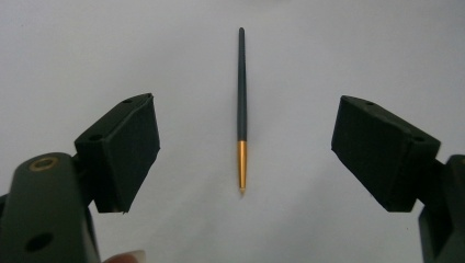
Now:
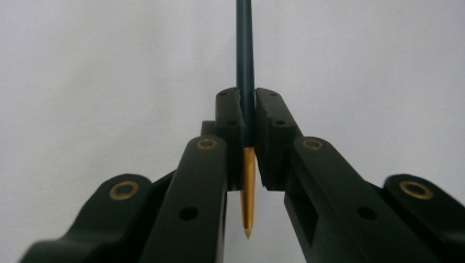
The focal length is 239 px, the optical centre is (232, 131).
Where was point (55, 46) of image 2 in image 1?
[141, 69]
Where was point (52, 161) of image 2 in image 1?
hidden
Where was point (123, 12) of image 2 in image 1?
[194, 49]
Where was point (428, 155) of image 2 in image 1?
hidden
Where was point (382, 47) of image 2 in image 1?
[402, 94]
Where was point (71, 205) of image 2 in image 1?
hidden
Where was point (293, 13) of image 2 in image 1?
[326, 61]
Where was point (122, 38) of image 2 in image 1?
[190, 68]
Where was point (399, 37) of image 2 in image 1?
[418, 87]
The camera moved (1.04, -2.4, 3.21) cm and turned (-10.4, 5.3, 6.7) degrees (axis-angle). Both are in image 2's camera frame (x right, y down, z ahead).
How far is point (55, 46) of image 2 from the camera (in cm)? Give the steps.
Match in image 1: (141, 69)
Lens distortion: small
Corrected for the turn = (141, 69) rotated by (10.4, -5.3, -6.7) degrees = (98, 30)
Disparity in x = 98 − 55 = 43 px
Pixels from centre = 98 − 232 = -134 px
Depth = (focal length × move right − pixels from centre × move ahead) ÷ disparity = (239 × 1.04 − (-134) × 3.21) ÷ 43 = (248.56 − (-430.14)) ÷ 43 = 678.7 ÷ 43 = 15.8 cm
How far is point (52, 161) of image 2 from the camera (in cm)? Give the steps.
Match in image 1: hidden, so can't triangulate
Depth by eye ≈ 14.5 cm
